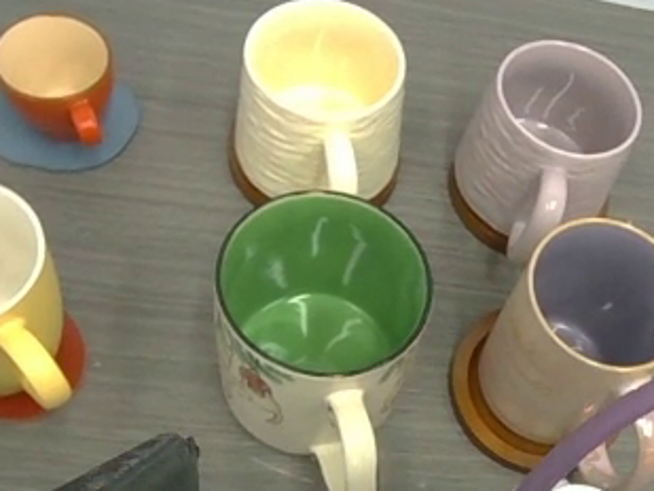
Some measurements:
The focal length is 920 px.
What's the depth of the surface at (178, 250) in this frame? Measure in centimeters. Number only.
57.3
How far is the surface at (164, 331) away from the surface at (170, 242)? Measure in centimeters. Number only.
5.9
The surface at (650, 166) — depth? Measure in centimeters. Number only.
64.1
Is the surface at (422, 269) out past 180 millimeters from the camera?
Yes
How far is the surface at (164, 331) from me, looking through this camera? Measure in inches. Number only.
21.4
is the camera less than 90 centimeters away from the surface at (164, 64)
Yes
